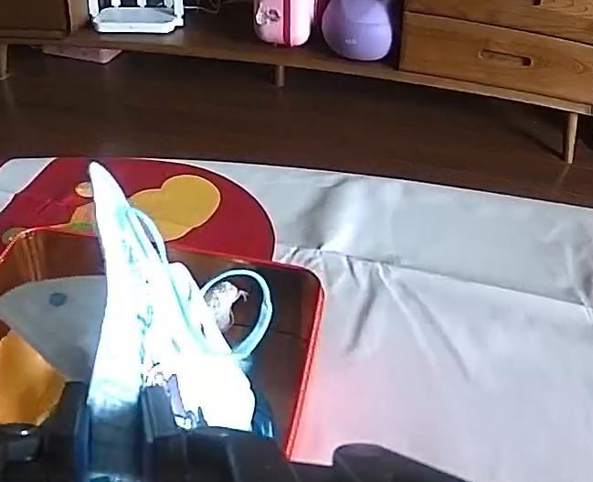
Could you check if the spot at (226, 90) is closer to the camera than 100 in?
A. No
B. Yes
B
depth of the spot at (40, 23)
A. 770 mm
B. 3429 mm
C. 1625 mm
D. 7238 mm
C
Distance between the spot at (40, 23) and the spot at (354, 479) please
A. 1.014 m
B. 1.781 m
B
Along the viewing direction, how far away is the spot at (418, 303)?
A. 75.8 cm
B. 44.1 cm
B
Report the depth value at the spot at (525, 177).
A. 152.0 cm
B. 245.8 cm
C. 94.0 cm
A
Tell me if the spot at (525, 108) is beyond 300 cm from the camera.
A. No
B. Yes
A
